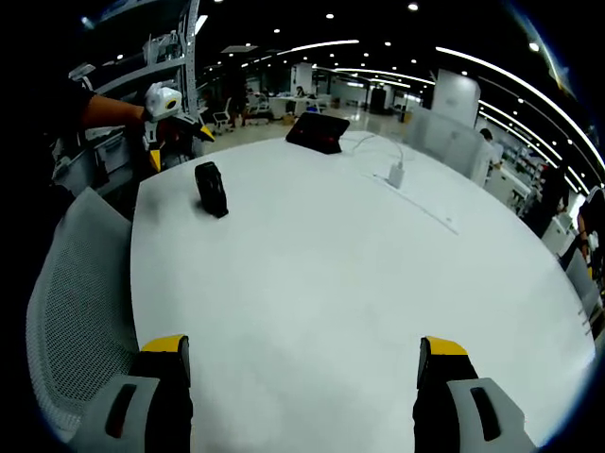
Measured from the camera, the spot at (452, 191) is 47.5cm away.
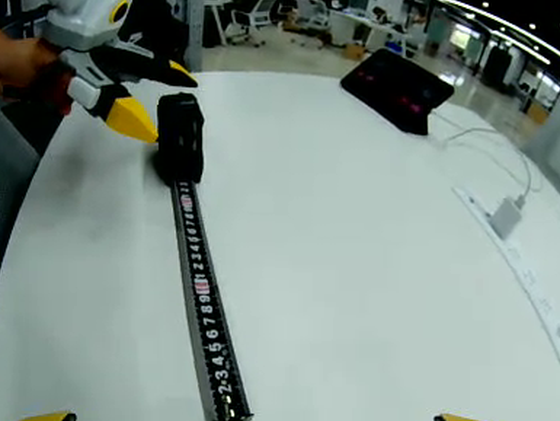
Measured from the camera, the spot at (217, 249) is 25.6cm away.
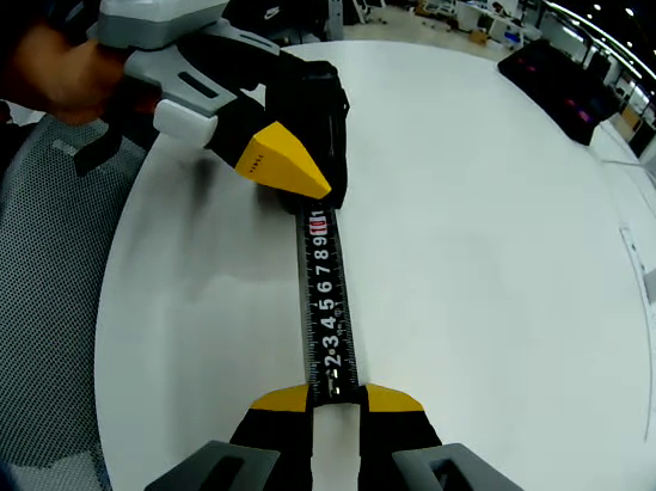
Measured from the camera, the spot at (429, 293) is 14.3cm away.
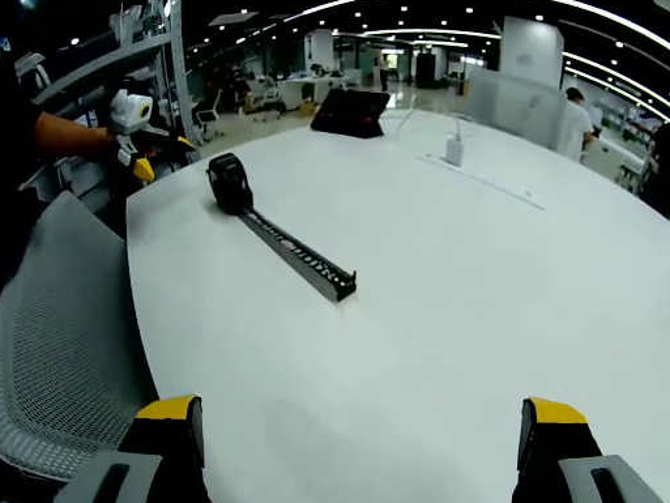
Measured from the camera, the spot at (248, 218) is 37.9cm away.
